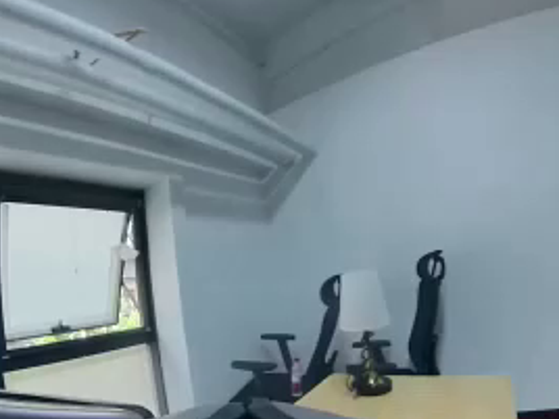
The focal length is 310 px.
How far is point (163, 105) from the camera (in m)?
1.452
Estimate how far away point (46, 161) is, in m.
1.318
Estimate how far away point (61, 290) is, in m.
1.656
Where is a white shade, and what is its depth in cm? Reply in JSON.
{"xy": [361, 292], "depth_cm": 89.3}
